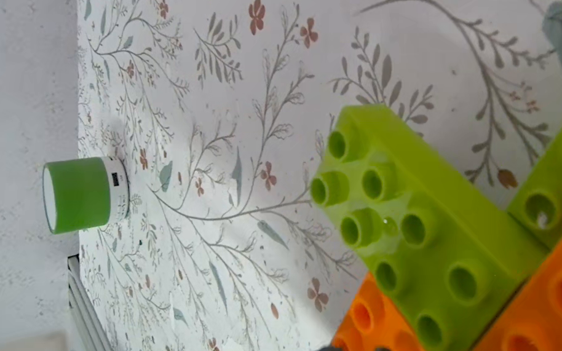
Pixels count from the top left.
Pixel x=529, y=19 to the green cylinder at x=79, y=196, how far?
about 39.2 cm

In this picture, how far from the camera is the green cylinder at x=79, y=196?
about 40.6 cm

Camera-to-pixel x=475, y=131 range?
about 12.3 cm

which one closer to camera, pixel x=215, y=126 or pixel x=529, y=19?
pixel x=529, y=19

How much extra depth does pixel x=113, y=128 have over pixel x=308, y=208?
about 25.2 cm

dist pixel x=41, y=74 to pixel x=215, y=126?
about 43.7 cm

which is deeper pixel x=41, y=74 or pixel x=272, y=34
pixel x=41, y=74

Measure the straight-line distance from pixel x=272, y=34 to pixel x=475, y=131.
about 12.2 cm

